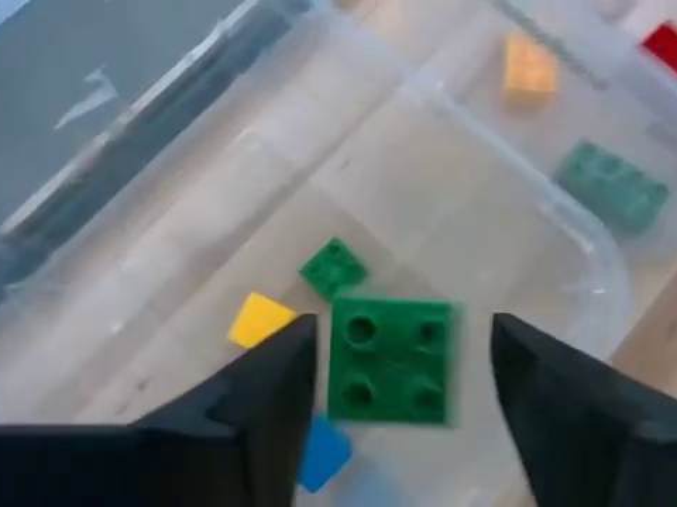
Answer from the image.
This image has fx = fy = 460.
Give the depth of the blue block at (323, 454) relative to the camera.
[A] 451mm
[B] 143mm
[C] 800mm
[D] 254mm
[D]
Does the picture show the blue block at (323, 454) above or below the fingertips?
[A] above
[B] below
[B]
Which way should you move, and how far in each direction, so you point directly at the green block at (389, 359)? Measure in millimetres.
Left 5mm, down 6mm.
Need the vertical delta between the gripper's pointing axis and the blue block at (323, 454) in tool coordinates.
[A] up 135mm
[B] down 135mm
[B]
